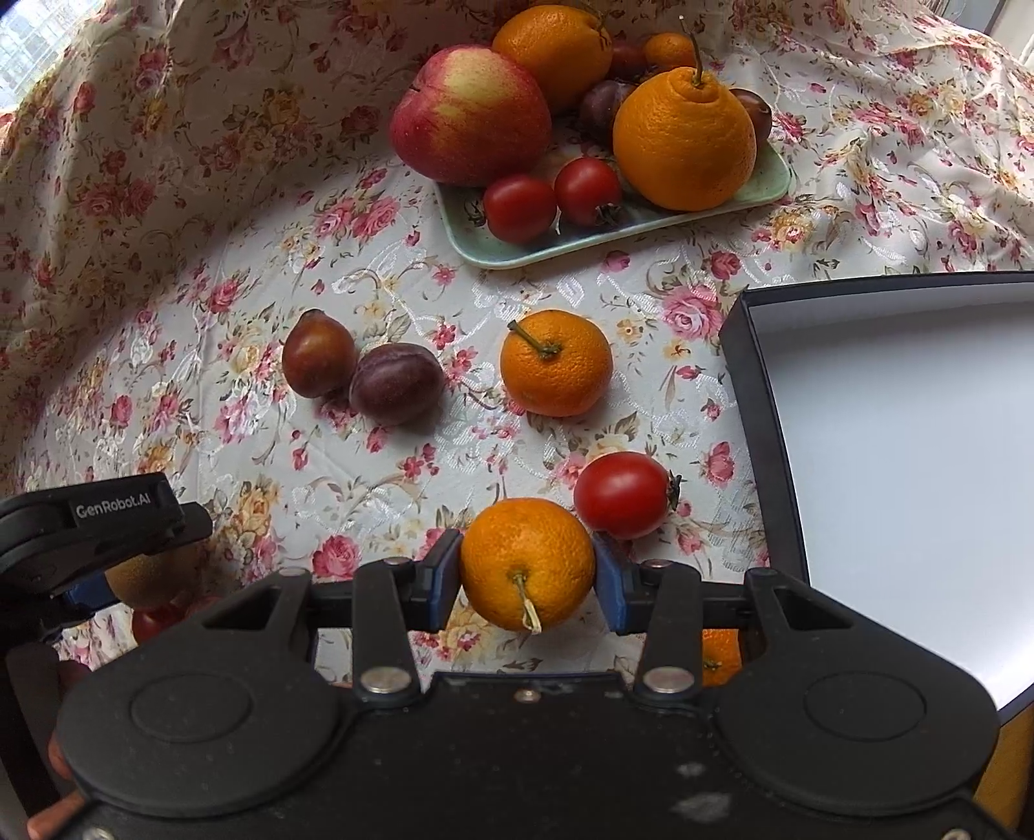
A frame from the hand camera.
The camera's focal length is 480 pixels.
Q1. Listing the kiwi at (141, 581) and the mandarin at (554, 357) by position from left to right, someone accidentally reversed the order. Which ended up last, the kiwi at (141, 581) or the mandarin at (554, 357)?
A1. the kiwi

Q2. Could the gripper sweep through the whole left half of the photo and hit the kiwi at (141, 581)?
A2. yes

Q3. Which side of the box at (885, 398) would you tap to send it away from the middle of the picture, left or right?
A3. left

